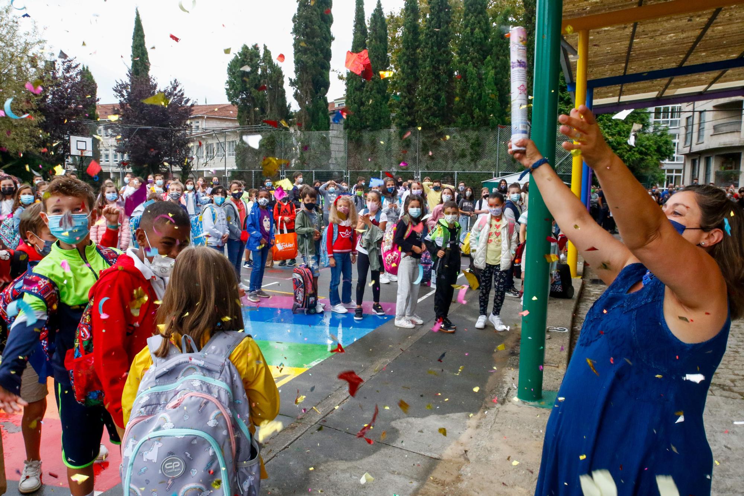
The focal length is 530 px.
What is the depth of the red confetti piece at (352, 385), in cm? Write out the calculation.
Edges: (339, 373), (355, 395)
Physical size: about 24.8 cm
Size in pixels = sqrt((355 - 339)^2 + (395 - 373)^2) = 27 px
Depth = focal length * physical size / size in pixels = 530 * 24.8 / 27 = 486.8 cm
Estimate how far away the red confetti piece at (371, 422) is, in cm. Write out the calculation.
Edges: (378, 406), (357, 437)
Physical size: about 27.4 cm
Size in pixels = sqrt((378 - 357)^2 + (437 - 406)^2) = 37 px
Depth = focal length * physical size / size in pixels = 530 * 27.4 / 37 = 392.5 cm
